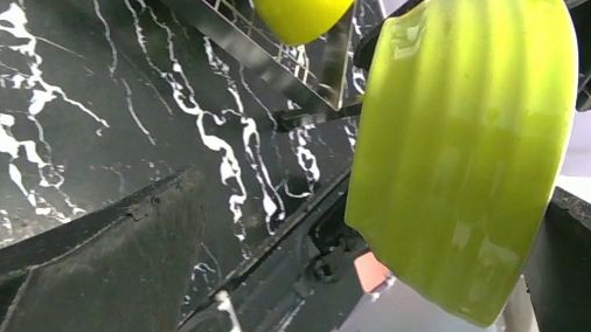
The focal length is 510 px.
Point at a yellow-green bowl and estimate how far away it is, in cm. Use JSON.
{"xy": [473, 71], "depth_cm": 11.9}
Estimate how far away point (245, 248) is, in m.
0.447
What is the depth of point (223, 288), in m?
0.421
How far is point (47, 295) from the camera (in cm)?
7.3
